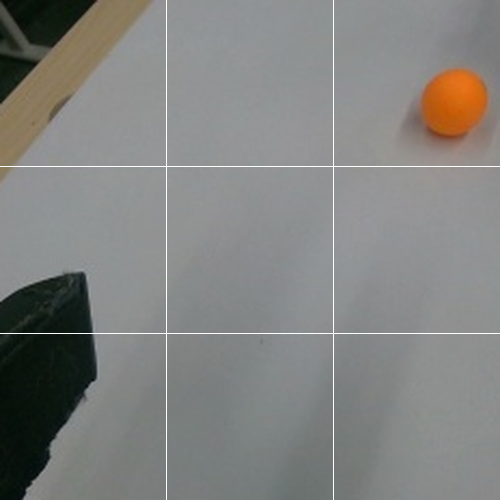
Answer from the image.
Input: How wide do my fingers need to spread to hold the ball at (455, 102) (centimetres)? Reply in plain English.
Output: From the image, the width of the ball at (455, 102) is estimated at 4.1 centimeters.
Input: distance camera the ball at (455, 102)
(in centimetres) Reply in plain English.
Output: The camera depth at the ball at (455, 102) is 28.2 centimeters.
